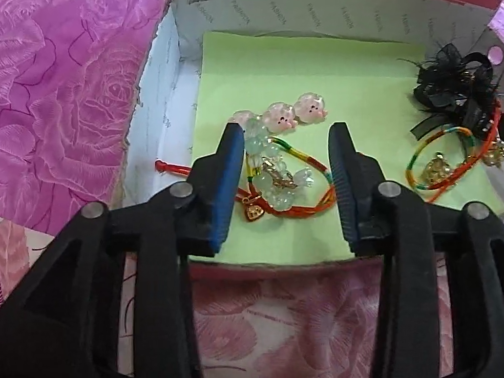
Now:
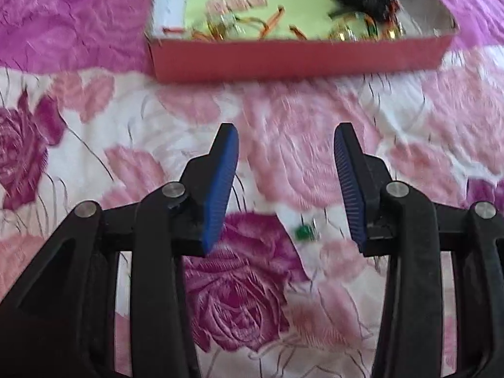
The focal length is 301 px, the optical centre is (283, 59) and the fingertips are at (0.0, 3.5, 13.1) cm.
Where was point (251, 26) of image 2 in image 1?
[306, 165]
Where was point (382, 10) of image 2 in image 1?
[484, 122]
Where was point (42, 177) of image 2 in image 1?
out of view
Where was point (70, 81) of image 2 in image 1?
[12, 248]
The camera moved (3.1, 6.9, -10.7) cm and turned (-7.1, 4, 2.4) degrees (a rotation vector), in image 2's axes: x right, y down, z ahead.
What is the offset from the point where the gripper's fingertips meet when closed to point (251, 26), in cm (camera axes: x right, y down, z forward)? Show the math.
Same point in image 1: (306, 165)
Lens distortion: small
Without the rotation = (306, 165) rotated by (7.1, -4, -2.4) degrees = (288, 124)
Disparity in y = 124 − 26 = 98 px
Pixels from centre = 124 − 59 = 65 px
Depth = (focal length × move down − pixels from centre × move ahead) / disparity = (301 × 6.9 − 65 × (-10.7)) / 98 = (2076.9 − (-695.5)) / 98 = 2772.4 / 98 = 28.3 cm
Right of the camera = (x − centre x) × depth / focal length = (251 − 283) × 28.3 / 301 = -3.0 cm
Down from the camera = (y − centre y) × depth / focal length = (26 − 59) × 28.3 / 301 = -3.1 cm
From the fingertips = (right, down, depth) − fingertips = (-3.0, -3.1, 28.3) − (0.0, 3.5, 13.1) = (-3.0, -6.6, 15.2) cm
Would closing now pinch that exact spot? no
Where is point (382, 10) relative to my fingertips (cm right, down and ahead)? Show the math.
Same point in image 1: (484, 122)
Lens distortion: too large to triangulate
Depth ≈ 30.0 cm
Right of the camera ≈ 10.3 cm
Down from the camera ≈ -5.2 cm
From the fingertips = (right, down, depth) − fingertips = (10.3, -5.2, 30.0) − (0.0, 3.5, 13.1) = (10.3, -8.7, 16.9) cm
Would closing now pinch that exact spot? no
